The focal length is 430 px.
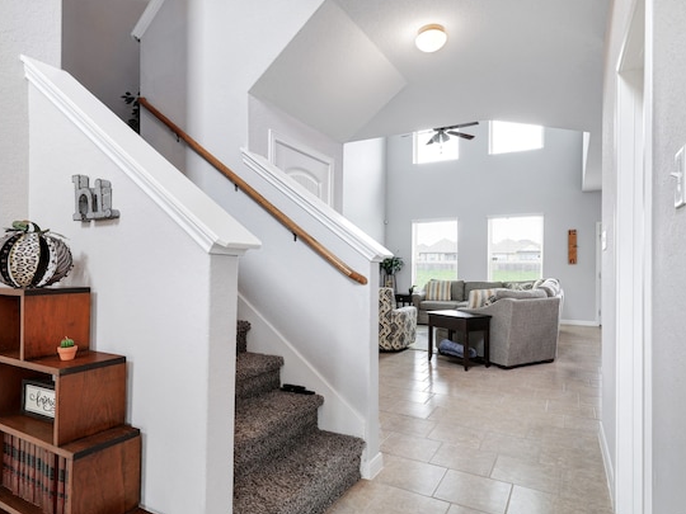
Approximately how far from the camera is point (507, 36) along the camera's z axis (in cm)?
323

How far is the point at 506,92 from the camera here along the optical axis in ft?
13.0

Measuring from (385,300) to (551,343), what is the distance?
208cm

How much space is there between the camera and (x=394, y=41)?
3375 mm

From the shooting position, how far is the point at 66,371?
4.37 feet

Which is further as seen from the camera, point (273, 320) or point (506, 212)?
point (506, 212)

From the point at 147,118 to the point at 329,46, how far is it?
1.55m

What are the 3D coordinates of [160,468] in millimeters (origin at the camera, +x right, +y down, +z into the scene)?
(-624, 725, 1436)

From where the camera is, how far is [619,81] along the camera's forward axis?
6.81ft

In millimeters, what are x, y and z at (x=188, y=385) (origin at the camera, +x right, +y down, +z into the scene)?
(-499, 415, 1364)

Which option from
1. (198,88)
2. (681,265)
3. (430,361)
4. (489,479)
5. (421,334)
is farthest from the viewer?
(421,334)

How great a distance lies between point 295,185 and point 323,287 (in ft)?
2.35

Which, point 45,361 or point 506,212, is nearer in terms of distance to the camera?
point 45,361

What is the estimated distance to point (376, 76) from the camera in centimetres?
381

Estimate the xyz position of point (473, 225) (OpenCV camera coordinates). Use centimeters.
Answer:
(287, -70, 959)

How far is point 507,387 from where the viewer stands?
4237 mm

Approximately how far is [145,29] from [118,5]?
115cm

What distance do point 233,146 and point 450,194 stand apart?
24.5 ft

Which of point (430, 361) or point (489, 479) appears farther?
point (430, 361)

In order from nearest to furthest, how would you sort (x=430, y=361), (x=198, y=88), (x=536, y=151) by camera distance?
(x=198, y=88) → (x=430, y=361) → (x=536, y=151)

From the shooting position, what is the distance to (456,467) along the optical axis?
8.30ft

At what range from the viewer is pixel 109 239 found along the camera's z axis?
5.14 ft

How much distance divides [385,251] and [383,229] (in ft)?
26.8
